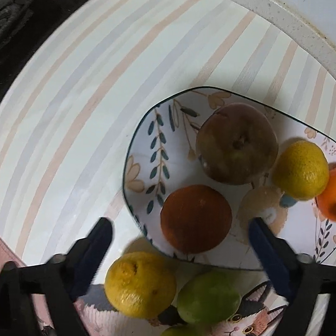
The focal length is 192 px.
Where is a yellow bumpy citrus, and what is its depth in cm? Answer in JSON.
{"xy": [301, 170], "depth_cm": 13.8}
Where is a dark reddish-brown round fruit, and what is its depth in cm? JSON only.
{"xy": [196, 218], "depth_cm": 12.1}
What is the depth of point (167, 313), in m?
0.170
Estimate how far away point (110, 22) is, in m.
0.187
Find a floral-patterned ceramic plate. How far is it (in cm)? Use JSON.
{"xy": [144, 153], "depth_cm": 16.0}
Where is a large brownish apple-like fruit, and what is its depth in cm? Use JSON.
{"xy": [236, 143], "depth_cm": 12.3}
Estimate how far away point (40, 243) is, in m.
0.163
